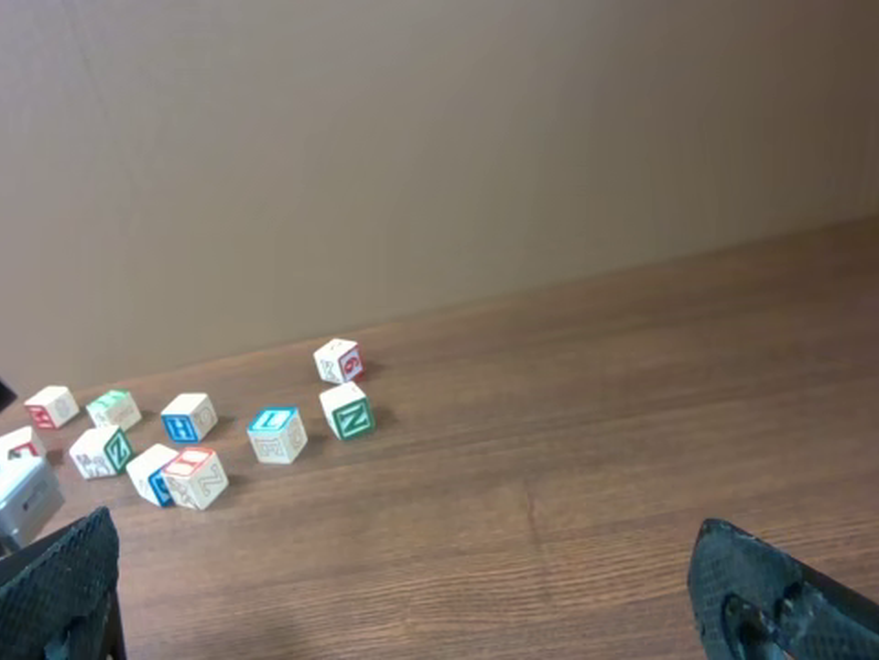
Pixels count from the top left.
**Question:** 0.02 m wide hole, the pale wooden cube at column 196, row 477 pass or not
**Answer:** No.

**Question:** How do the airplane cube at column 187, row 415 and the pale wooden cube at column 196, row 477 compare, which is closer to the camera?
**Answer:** The pale wooden cube.

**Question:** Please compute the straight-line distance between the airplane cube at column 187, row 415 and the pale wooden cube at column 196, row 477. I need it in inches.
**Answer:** Approximately 3.5 in.

